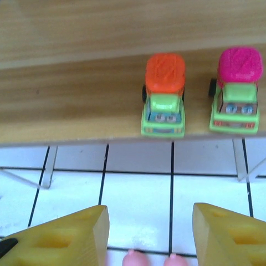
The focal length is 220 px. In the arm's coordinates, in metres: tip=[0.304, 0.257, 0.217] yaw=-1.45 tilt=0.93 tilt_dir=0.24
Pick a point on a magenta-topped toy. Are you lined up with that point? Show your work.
Magenta-topped toy: pixel (238, 88)
Going straight down, the gripper lands at: (175, 234)
Error right in the picture: about 0.052 m
Error up in the picture: about 0.070 m
Picture right, in the arm's axes = (cos(yaw), sin(yaw)) = (cos(-1.45), sin(-1.45)) = (0.121, -0.993)
Picture up, in the arm's axes = (-sin(yaw), cos(yaw)) = (0.993, 0.121)
Move = error right * picture right + error up * picture up = 0.052 * (0.121, -0.993) + 0.070 * (0.993, 0.121) = (0.076, -0.043) m
New position = tip + move = (0.304, 0.257) + (0.076, -0.043) = (0.380, 0.214) m
Distance to move = sqrt(0.076^2 + (-0.043)^2) = 0.087 m
Lined up (within 0.02 m)? 0.087 >= 0.02, so no
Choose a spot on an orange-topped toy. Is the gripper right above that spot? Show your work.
Orange-topped toy: pixel (164, 94)
Going straight down, the gripper lands at: (175, 234)
Error right in the picture: about 0.008 m, after correcting for the viewing angle (in raw pixels, the point is left of the landing spot)
Error up in the picture: about 0.073 m
Picture right, in the arm's axes = (cos(yaw), sin(yaw)) = (cos(-1.45), sin(-1.45)) = (0.121, -0.993)
Picture up, in the arm's axes = (-sin(yaw), cos(yaw)) = (0.993, 0.121)
Move = error right * picture right + error up * picture up = 0.008 * (0.121, -0.993) + 0.073 * (0.993, 0.121) = (0.073, 0.001) m
New position = tip + move = (0.304, 0.257) + (0.073, 0.001) = (0.377, 0.258) m
Distance to move = sqrt(0.073^2 + 0.001^2) = 0.073 m
Lined up (within 0.02 m)? 0.073 >= 0.02, so no
